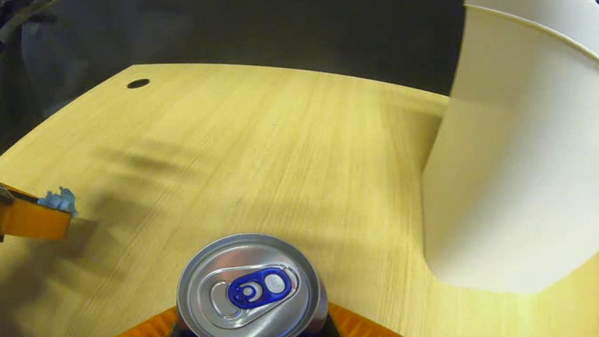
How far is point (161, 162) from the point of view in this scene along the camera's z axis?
0.312m

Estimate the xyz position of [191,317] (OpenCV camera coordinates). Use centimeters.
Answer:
(-4.2, 6.9, 9.5)

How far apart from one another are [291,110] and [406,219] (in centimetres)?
23.4

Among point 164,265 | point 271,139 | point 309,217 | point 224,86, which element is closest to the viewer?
point 164,265

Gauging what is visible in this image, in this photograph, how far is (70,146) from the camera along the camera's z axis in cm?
32.1

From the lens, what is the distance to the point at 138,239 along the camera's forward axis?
232 millimetres

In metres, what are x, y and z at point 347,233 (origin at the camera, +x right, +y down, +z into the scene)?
(0.047, 0.068, 0.262)

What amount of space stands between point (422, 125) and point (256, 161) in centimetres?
25.2

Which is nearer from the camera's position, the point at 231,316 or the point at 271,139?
the point at 231,316

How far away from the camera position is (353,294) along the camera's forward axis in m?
0.215

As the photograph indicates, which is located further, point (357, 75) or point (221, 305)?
point (357, 75)

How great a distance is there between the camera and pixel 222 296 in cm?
10.2

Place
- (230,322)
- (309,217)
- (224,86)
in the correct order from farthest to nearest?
(224,86) → (309,217) → (230,322)

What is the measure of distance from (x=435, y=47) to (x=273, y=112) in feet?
0.946

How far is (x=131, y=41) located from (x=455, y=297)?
0.720 metres

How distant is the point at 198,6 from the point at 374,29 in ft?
0.952

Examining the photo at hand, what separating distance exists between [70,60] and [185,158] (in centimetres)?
50.2

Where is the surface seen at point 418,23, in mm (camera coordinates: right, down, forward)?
(189, -246, 351)

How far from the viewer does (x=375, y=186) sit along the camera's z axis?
308 millimetres

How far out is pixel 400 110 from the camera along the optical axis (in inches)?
16.37

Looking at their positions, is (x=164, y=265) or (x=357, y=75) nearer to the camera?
(x=164, y=265)

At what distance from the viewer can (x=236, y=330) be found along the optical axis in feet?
0.306

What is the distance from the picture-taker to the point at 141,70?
1.653ft
